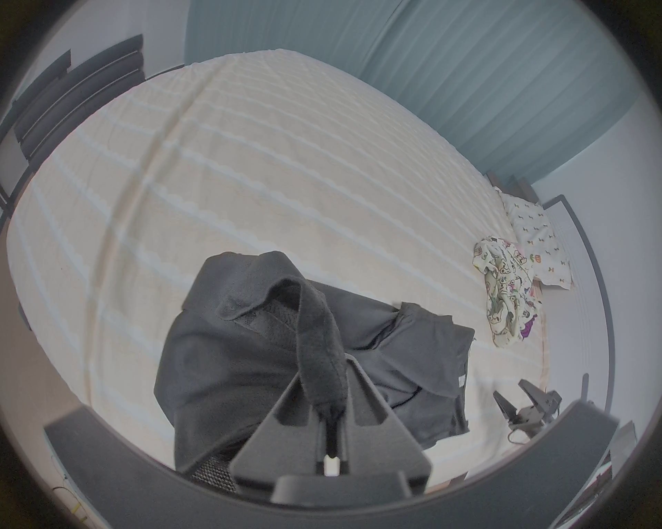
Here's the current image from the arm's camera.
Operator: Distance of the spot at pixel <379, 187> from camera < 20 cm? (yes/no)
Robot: no
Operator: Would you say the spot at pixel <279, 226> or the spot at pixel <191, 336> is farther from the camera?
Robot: the spot at pixel <279, 226>
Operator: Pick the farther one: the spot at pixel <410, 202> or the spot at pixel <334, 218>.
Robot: the spot at pixel <410, 202>
